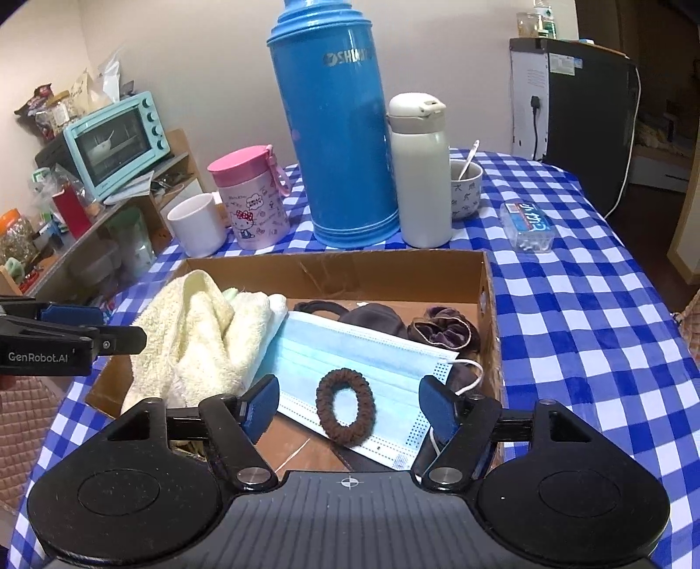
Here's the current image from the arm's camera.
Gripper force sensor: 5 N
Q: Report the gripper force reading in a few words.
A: 5 N
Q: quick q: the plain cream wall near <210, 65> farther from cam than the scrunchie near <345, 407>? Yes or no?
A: Yes.
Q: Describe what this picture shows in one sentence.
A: A gripper is held over an open cardboard box of cloth items and a face mask, on a table with flasks and cups behind the box.
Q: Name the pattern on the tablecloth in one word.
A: Checkered
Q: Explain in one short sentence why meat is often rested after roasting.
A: Resting helps the meat keep its juices when it is sliced.
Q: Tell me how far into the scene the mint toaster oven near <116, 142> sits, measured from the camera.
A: 0.837 m.
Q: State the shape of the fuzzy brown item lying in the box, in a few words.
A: An oval ring
